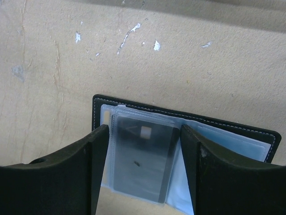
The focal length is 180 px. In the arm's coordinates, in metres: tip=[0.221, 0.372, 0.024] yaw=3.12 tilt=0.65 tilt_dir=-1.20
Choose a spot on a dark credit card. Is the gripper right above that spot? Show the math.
Dark credit card: at (141, 161)
Where the gripper would land: (144, 128)
Offset right in the picture ~ -0.004 m
Offset up in the picture ~ -0.033 m
Picture right, in the arm's axes = (cos(yaw), sin(yaw)) = (cos(3.12), sin(3.12)) = (-1.000, 0.022)
Picture up, in the arm's axes = (-sin(yaw), cos(yaw)) = (-0.022, -1.000)
Move = offset right * picture right + offset up * picture up = -0.004 * (-1.000, 0.022) + (-0.033) * (-0.022, -1.000) = (0.005, 0.033) m
Goal = tip + move = (0.221, 0.372) + (0.005, 0.033) = (0.226, 0.405) m
Length of the move = sqrt(0.005**2 + 0.033**2) = 0.033 m
Lined up (within 0.02 m)? 0.033 >= 0.02, so no
